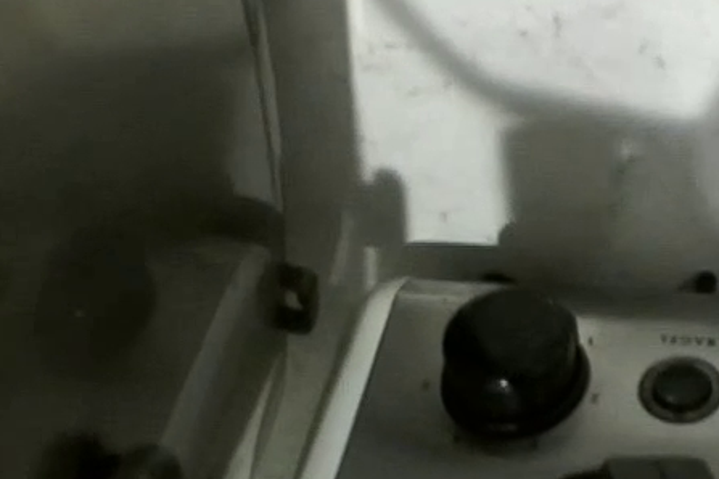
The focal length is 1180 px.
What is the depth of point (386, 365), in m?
0.252
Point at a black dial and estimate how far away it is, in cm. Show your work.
Location: (517, 372)
Edge pixels: (514, 288), (514, 438)
Size in the image = 438 − 288 = 150 px
Actual size ≈ 3.0 cm
Distance from the camera = focal length × actual size / size in the image = 1180 × 3.0 / 150 = 23.6 cm
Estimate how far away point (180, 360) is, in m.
0.186
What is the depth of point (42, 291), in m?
0.139
